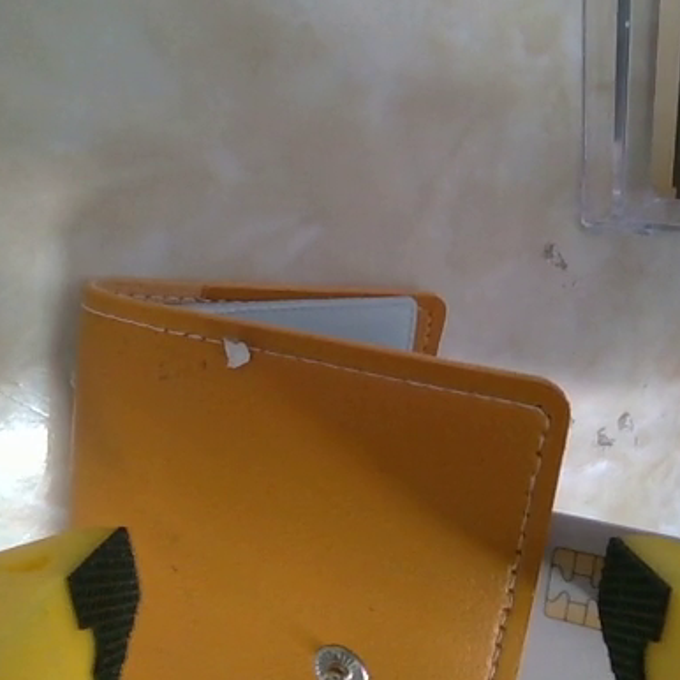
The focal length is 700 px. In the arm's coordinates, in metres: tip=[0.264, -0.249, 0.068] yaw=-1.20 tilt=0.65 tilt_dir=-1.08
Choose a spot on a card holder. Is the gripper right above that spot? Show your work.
Card holder: at (307, 485)
Where the gripper would land: (342, 540)
Offset right in the picture ≈ -0.001 m
Offset up in the picture ≈ 0.006 m
Picture right, in the arm's axes = (cos(yaw), sin(yaw)) = (cos(-1.20), sin(-1.20)) = (0.362, -0.932)
Picture up, in the arm's axes = (-sin(yaw), cos(yaw)) = (0.932, 0.362)
Move = offset right * picture right + offset up * picture up = -0.001 * (0.362, -0.932) + 0.006 * (0.932, 0.362) = (0.005, 0.003) m
Target = tip + move = (0.264, -0.249) + (0.005, 0.003) = (0.269, -0.246) m
Length of the move = sqrt(0.005^2 + 0.003^2) = 0.006 m
Lined up (within 0.02 m)? 0.006 < 0.02, so yes
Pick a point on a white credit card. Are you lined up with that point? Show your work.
White credit card: at (573, 598)
Where the gripper would land: (342, 540)
Offset right in the picture ≈ 0.024 m
Offset up in the picture ≈ -0.007 m
Picture right, in the arm's axes = (cos(yaw), sin(yaw)) = (cos(-1.20), sin(-1.20)) = (0.362, -0.932)
Picture up, in the arm's axes = (-sin(yaw), cos(yaw)) = (0.932, 0.362)
Move = offset right * picture right + offset up * picture up = 0.024 * (0.362, -0.932) + (-0.007) * (0.932, 0.362) = (0.002, -0.025) m
Target = tip + move = (0.264, -0.249) + (0.002, -0.025) = (0.266, -0.274) m
Length of the move = sqrt(0.002^2 + (-0.025)^2) = 0.025 m
Lined up (within 0.02 m)? 0.025 >= 0.02, so no
